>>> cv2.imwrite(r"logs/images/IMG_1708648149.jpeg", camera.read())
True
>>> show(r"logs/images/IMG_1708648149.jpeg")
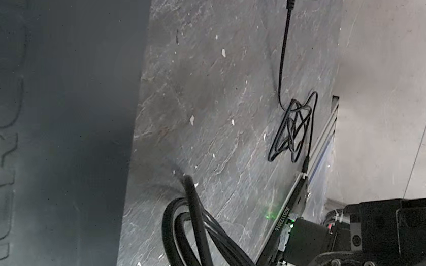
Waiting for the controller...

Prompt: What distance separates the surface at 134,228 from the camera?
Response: The surface at 134,228 sits about 19.6 cm away.

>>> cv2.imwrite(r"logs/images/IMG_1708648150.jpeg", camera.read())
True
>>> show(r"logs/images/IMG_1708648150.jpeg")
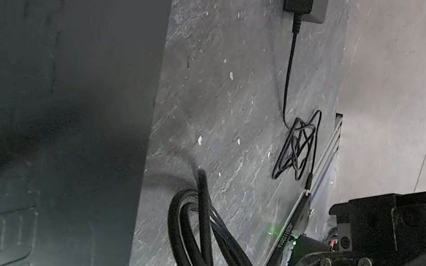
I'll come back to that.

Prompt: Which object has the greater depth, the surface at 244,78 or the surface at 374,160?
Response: The surface at 374,160 is farther.

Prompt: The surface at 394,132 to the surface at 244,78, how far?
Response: Looks like 49.5 cm.

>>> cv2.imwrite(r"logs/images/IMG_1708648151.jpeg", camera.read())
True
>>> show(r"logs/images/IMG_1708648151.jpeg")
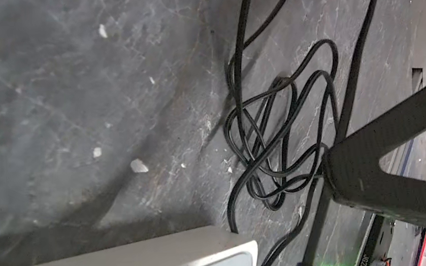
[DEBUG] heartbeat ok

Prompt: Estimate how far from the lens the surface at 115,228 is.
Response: Roughly 10.8 cm from the viewpoint.

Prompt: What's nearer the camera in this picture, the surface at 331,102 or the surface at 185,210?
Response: The surface at 185,210 is closer.

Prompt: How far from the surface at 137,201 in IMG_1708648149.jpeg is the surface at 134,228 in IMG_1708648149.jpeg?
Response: About 1.5 cm, straight-line.

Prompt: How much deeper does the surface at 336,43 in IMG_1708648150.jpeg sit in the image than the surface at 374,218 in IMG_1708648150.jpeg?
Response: 34.4 cm more distance.

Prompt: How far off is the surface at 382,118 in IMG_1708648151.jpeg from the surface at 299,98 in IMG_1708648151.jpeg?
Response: It comes to 7.9 cm.

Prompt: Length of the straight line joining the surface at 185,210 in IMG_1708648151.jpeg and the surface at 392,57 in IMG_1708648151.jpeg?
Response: Looks like 30.3 cm.

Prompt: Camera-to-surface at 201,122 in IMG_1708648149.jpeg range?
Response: Close to 23.3 cm.

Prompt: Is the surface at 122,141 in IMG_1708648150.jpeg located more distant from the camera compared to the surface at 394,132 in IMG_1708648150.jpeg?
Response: no

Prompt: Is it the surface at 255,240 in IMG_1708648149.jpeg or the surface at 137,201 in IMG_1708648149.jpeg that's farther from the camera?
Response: The farther one is the surface at 255,240 in IMG_1708648149.jpeg.

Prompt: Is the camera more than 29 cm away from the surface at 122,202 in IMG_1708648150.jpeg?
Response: no

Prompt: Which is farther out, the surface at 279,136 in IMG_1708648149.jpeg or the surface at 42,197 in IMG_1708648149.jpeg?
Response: My answer is the surface at 279,136 in IMG_1708648149.jpeg.

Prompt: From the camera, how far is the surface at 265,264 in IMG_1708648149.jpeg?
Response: Roughly 41.7 cm from the viewpoint.

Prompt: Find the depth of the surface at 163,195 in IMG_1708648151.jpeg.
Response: It's 12.0 cm away.

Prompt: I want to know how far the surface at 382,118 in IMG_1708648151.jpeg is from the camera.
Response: It's 9.8 cm away.

